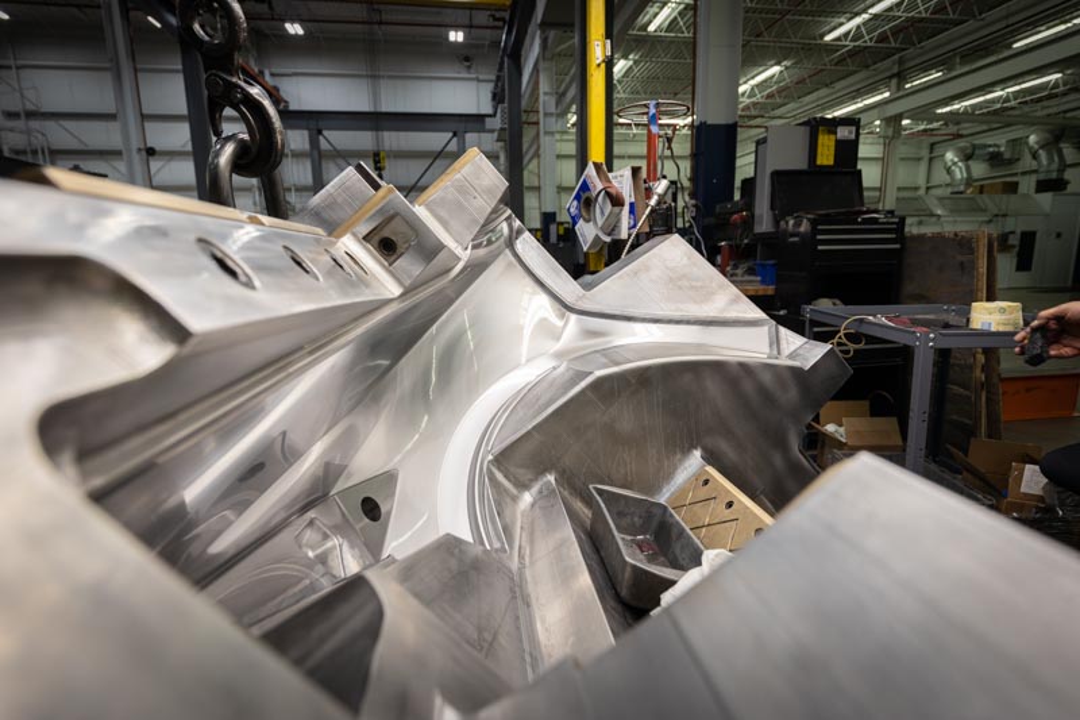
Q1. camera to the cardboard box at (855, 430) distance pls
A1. about 2483mm

